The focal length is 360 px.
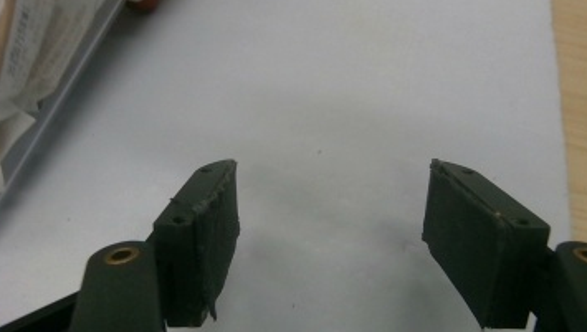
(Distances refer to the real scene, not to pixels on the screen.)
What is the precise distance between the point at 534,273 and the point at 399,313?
4.9 centimetres

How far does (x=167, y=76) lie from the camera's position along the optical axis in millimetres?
149

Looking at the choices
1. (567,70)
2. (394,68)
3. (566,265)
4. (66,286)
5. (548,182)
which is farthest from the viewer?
(567,70)

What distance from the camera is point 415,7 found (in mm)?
174

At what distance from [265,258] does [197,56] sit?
9.3cm

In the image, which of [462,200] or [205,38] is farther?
[205,38]

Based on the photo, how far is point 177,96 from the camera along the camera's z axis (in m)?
0.144

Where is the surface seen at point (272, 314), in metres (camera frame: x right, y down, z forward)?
(-0.006, 0.043, 0.105)

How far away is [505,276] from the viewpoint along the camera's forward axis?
6.7cm

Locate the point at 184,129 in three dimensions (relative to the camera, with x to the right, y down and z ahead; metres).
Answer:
(-0.041, -0.014, 0.136)

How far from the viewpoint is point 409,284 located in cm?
11.0

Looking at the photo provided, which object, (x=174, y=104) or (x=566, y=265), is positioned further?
(x=174, y=104)

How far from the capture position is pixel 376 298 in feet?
0.355

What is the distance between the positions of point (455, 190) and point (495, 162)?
0.212 ft

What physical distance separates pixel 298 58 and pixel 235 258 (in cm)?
8.9

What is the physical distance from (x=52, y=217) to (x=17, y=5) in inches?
2.54

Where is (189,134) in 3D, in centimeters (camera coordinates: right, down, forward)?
(-3.9, -1.2, 13.5)

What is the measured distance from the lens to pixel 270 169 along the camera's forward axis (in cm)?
12.8

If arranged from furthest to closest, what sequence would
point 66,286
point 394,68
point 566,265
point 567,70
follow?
point 567,70
point 394,68
point 66,286
point 566,265

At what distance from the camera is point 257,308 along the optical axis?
106 mm

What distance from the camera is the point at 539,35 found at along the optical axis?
16.6 cm

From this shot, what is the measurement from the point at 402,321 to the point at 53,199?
11.9cm

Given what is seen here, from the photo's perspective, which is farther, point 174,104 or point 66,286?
point 174,104
